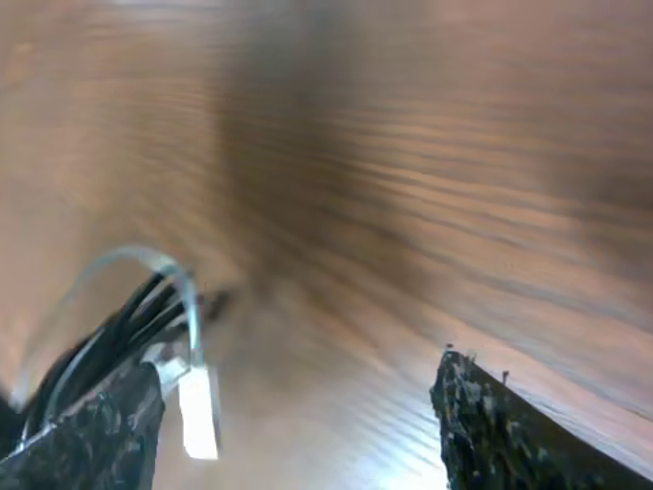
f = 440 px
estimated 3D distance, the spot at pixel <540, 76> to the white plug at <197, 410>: 0.25 m
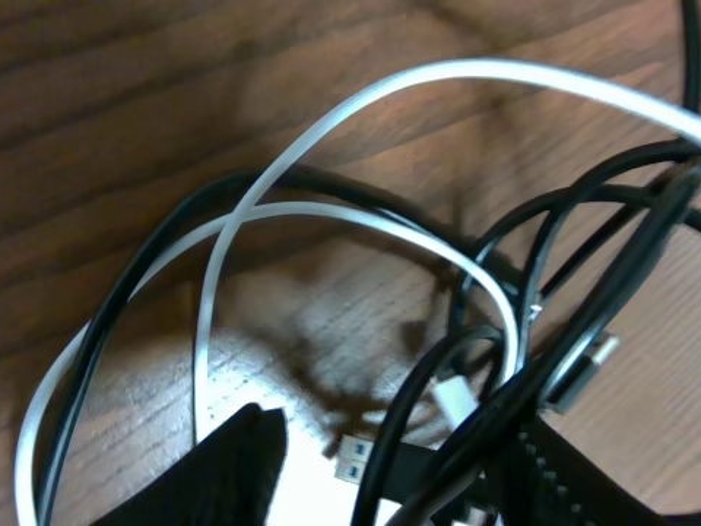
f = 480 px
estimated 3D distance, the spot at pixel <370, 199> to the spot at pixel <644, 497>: 0.19 m
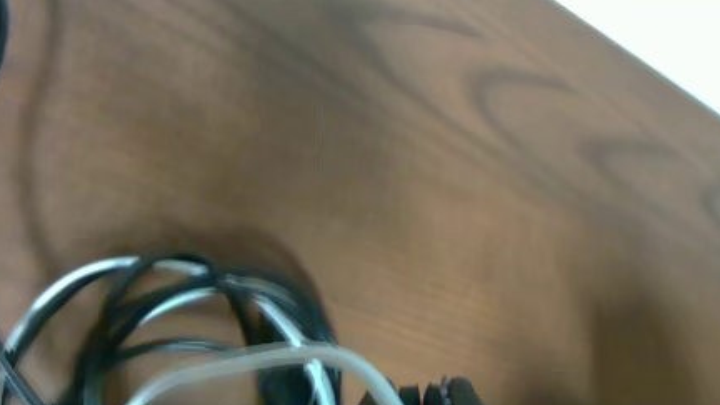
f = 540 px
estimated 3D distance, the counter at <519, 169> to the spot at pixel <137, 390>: 0.24 m
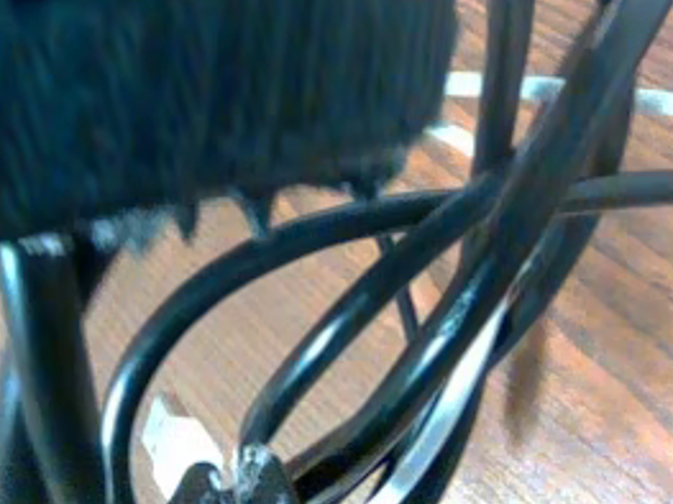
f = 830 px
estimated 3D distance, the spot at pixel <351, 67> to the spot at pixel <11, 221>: 0.02 m
